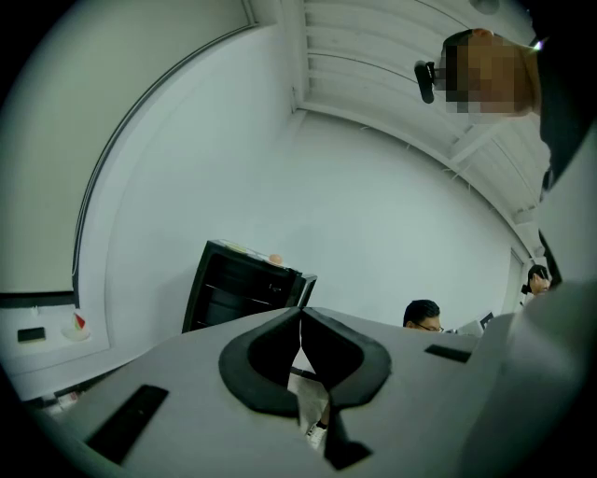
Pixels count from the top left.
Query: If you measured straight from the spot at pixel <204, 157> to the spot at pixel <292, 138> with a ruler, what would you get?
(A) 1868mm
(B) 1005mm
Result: (B)
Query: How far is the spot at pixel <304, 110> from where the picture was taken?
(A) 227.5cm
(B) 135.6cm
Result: (B)
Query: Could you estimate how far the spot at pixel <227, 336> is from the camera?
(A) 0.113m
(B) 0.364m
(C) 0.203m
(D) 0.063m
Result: (D)
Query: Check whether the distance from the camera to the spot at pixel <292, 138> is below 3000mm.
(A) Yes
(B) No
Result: (A)
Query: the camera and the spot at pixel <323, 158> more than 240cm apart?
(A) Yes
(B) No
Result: (B)
